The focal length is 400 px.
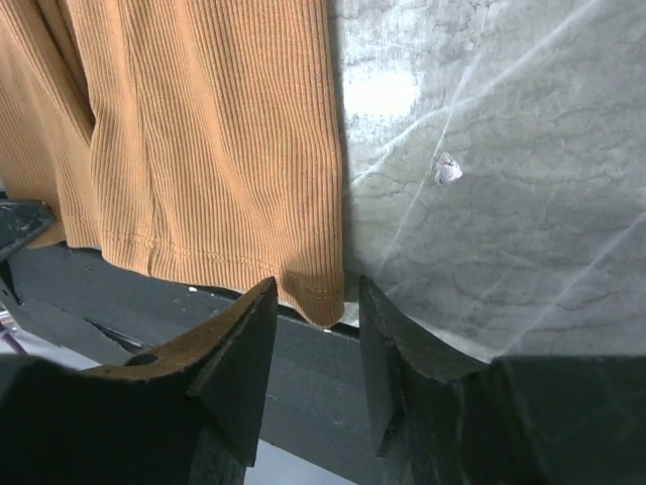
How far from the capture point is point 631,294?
10.7 cm

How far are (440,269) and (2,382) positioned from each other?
0.384ft

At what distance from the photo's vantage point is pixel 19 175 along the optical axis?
0.209 m

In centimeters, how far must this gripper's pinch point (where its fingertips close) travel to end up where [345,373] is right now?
5.4

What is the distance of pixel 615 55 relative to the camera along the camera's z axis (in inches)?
3.27

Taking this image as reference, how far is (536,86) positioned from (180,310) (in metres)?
0.201

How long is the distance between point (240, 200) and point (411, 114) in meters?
0.073

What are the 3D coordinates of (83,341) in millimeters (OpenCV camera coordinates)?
(-197, 80, 312)

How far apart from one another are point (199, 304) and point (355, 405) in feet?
0.315

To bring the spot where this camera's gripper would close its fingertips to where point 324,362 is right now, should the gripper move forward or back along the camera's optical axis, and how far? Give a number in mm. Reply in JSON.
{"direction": "forward", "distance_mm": 35}

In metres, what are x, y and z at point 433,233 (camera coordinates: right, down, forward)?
(0.032, -0.002, 0.125)

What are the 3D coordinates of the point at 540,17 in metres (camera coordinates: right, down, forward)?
(0.046, -0.049, 0.086)

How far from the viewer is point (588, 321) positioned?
11.6 cm

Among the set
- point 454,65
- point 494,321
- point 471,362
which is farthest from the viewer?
point 494,321

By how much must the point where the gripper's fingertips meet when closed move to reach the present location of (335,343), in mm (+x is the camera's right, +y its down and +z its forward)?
(7, 26, 25)

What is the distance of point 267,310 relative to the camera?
0.129 metres

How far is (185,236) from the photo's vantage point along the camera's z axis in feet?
0.555

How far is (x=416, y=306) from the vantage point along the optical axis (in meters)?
0.144

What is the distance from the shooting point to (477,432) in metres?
0.038

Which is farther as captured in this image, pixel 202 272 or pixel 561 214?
pixel 202 272

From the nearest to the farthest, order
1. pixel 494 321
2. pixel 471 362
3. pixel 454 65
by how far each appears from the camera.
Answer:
pixel 471 362 → pixel 454 65 → pixel 494 321

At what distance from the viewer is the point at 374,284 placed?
139 mm

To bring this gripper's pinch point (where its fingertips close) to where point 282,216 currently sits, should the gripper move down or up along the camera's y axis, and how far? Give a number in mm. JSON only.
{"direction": "up", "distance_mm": 27}

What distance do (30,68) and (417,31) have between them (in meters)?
0.155

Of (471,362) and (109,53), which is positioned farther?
(109,53)

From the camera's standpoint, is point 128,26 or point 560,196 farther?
point 128,26

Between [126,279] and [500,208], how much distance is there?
0.211 meters
